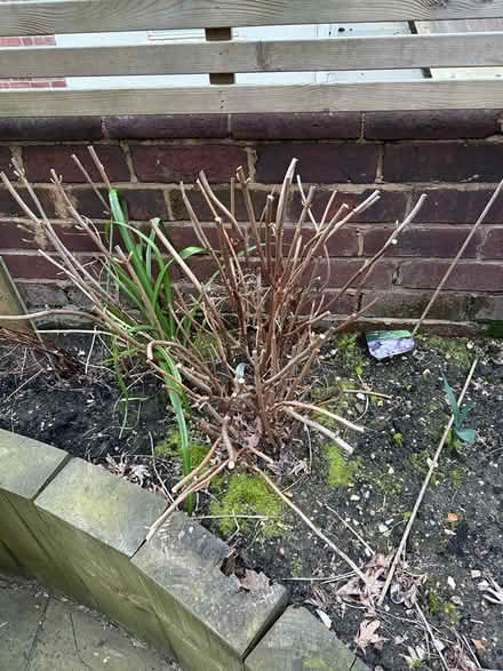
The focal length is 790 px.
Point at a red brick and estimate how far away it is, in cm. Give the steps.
Position in the image: (296, 126)
Edge pixels: (231, 127), (360, 125)
Apparent span = √((360 − 231)² + (127 − 125)²) = 129 px
Actual span ≈ 20.6 cm
Depth = focal length × actual span / apparent span = 790 × 20.6 / 129 = 126.2 cm
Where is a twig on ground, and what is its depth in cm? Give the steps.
Position in the image: (423, 492)
Edge pixels: (377, 604), (476, 359)
Apparent span = √((476 − 377)² + (604 − 359)²) = 264 px
Actual span ≈ 38.7 cm
Depth = focal length × actual span / apparent span = 790 × 38.7 / 264 = 115.8 cm
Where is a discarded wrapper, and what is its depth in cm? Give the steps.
Position in the image: (389, 343)
Edge pixels: (367, 344), (414, 342)
Apparent span = √((414 − 367)² + (344 − 342)²) = 47 px
Actual span ≈ 8.5 cm
Depth = focal length × actual span / apparent span = 790 × 8.5 / 47 = 142.9 cm
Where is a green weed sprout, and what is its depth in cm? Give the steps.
Position in the image: (458, 415)
Edge pixels: (442, 373), (470, 444)
Apparent span = √((470 − 442)² + (444 − 373)²) = 76 px
Actual span ≈ 11.7 cm
Depth = focal length × actual span / apparent span = 790 × 11.7 / 76 = 121.6 cm
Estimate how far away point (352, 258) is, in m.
1.420
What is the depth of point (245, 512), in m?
1.207
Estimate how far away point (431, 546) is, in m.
1.170
